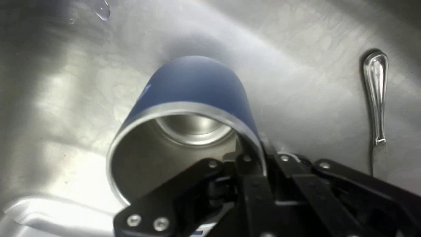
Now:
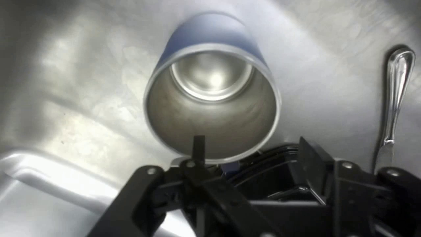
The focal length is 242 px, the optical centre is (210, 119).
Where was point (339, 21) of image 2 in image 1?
[310, 36]
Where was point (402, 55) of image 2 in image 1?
[375, 59]
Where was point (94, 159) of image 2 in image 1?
[98, 194]
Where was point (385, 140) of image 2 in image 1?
[377, 140]
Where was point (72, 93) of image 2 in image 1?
[70, 135]
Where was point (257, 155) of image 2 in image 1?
hidden
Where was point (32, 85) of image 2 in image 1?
[31, 132]
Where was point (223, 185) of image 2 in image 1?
on the gripper
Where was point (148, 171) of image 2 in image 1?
on the gripper
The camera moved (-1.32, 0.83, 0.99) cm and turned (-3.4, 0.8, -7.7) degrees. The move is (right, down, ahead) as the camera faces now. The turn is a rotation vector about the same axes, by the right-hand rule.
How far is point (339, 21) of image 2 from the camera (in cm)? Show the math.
Same point in image 1: (310, 36)
Lens distortion: small
Corrected for the turn = (310, 36) rotated by (3.4, -0.8, 7.7) degrees = (319, 34)
Parallax in x = 319 - 339 = -20 px
Pixels from centre = 319 - 210 = 109 px
Depth = (focal length · move right - pixels from centre · move ahead) / parallax = (242 · (-1.32) - 109 · 0.99) / (-20) = (-319.44 - 107.91) / (-20) = -427.35 / (-20) = 21.4 cm
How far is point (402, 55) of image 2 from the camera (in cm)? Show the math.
Same point in image 1: (375, 59)
Lens distortion: small
Corrected for the turn = (375, 59) rotated by (3.4, -0.8, 7.7) degrees = (380, 67)
Parallax in x = 380 - 402 = -22 px
Pixels from centre = 380 - 210 = 170 px
Depth = (focal length · move right - pixels from centre · move ahead) / parallax = (242 · (-1.32) - 170 · 0.99) / (-22) = (-319.44 - 168.3) / (-22) = -487.74 / (-22) = 22.2 cm
